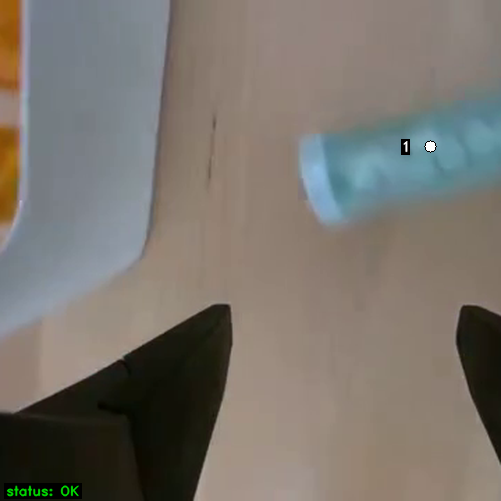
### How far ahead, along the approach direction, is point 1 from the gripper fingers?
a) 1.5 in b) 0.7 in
a

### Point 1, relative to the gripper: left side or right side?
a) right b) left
a

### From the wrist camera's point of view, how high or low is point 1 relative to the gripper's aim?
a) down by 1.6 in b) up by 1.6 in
b

